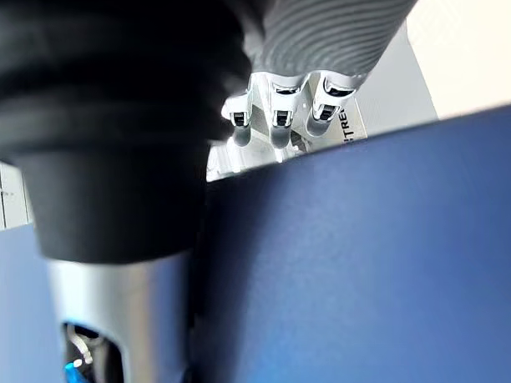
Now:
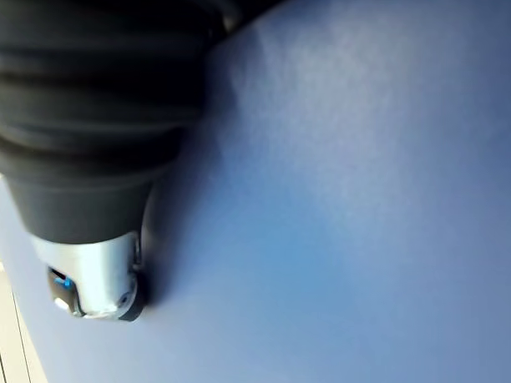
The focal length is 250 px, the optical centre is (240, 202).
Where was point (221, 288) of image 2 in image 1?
[288, 328]
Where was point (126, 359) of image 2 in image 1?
out of view
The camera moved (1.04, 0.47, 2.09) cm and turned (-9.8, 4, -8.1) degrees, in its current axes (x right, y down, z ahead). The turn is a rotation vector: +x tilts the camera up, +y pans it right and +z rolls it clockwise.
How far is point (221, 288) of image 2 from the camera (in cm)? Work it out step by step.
In image 1: (288, 328)
Lens distortion: small
Corrected for the turn = (288, 328) rotated by (9.8, -4, 8.1) degrees = (254, 281)
Disparity in x = 254 - 221 = 33 px
Pixels from centre = 254 - 240 = 14 px
Depth = (focal length * move right - pixels from centre * move ahead) / disparity = (250 * 1.04 - 14 * 2.09) / 33 = (260 - 29.26) / 33 = 230.74 / 33 = 7.0 cm
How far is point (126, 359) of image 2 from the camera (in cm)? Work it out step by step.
In image 1: out of view, so can't triangulate
Depth by eye ~ 13.2 cm
